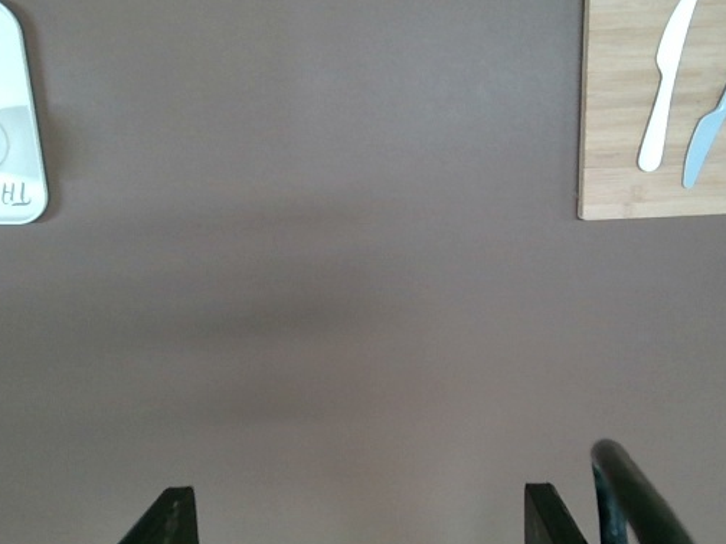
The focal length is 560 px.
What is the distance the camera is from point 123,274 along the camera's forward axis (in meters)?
0.628

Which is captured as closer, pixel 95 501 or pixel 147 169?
pixel 147 169

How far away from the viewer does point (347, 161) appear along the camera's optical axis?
0.590m

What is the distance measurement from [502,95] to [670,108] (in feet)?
0.569

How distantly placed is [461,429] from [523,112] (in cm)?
36.6

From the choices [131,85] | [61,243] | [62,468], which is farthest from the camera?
[62,468]

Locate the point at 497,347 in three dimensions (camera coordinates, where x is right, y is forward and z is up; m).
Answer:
(0.155, 0.630, -0.087)

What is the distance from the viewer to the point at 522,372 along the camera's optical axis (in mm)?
636

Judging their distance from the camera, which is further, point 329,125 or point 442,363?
point 442,363

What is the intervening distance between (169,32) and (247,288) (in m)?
0.270

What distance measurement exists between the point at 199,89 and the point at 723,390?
2.232ft

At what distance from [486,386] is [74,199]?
19.64 inches

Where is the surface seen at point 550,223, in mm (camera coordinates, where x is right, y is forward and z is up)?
(204, 596, 52)

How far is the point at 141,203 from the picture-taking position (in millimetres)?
609

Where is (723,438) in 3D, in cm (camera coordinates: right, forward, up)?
(44.1, 64.5, -20.3)

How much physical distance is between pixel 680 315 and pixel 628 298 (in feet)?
0.216

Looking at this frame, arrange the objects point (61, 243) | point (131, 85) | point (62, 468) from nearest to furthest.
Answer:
point (131, 85), point (61, 243), point (62, 468)

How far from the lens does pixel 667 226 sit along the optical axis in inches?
23.22

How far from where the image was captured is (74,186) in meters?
0.608

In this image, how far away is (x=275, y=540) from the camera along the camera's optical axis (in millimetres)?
701

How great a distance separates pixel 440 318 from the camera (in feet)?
2.052

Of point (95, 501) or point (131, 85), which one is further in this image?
point (95, 501)

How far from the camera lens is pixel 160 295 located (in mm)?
632
